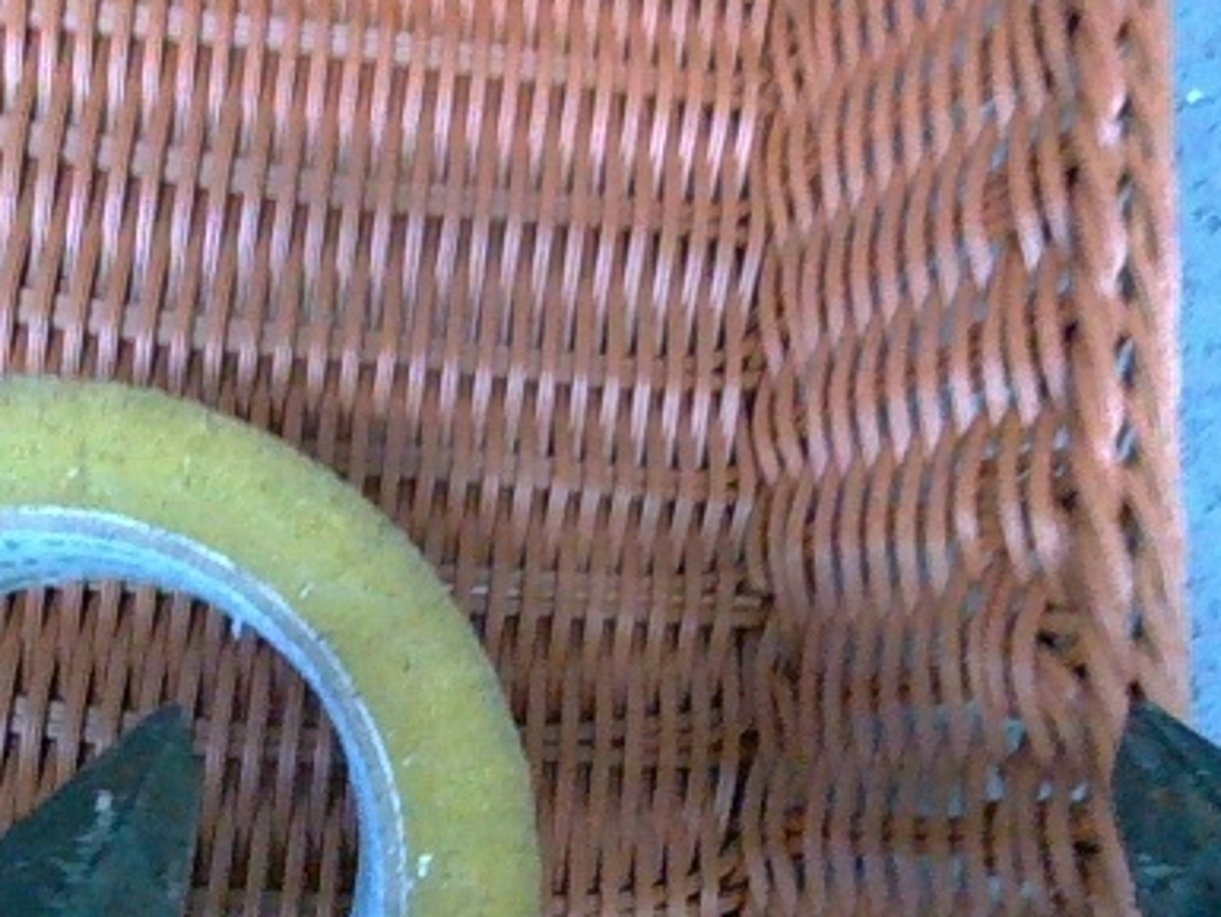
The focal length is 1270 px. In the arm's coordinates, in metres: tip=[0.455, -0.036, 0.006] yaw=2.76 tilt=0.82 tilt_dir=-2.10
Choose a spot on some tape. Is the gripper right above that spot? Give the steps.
Tape: at (429, 725)
Spot straight below the gripper: (539, 758)
Offset right in the image ≈ -0.012 m
Offset up in the image ≈ 0.003 m
Image right, in the arm's axes = (cos(yaw), sin(yaw)) = (cos(2.76), sin(2.76)) = (-0.928, 0.372)
Image up, in the arm's axes = (-sin(yaw), cos(yaw)) = (-0.372, -0.928)
Move = offset right × image right + offset up × image up = -0.012 × (-0.928, 0.372) + 0.003 × (-0.372, -0.928) = (0.010, -0.007) m
New position = tip + move = (0.455, -0.036) + (0.010, -0.007) = (0.465, -0.043) m
Distance to move = √(0.010² + (-0.007)²) = 0.012 m
Lined up (within 0.02 m)? 0.012 < 0.02, so yes
